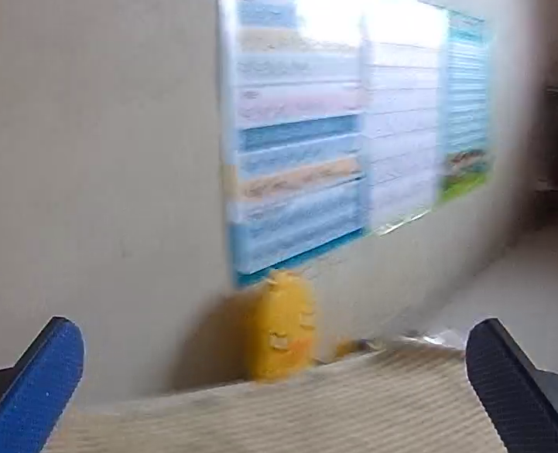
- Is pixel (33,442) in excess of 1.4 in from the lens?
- yes
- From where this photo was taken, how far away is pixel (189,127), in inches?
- I'd estimate 27.9 in.
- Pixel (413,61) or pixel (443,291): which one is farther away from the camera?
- Looks like pixel (443,291).
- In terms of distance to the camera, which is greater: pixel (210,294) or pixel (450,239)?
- pixel (450,239)
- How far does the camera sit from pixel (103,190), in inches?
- It's about 24.9 in away.
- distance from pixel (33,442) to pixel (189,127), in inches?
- It's about 26.2 in.
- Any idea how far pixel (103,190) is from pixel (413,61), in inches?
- About 33.1 in, straight-line.
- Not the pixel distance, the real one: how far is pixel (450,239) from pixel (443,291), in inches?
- ~7.4 in
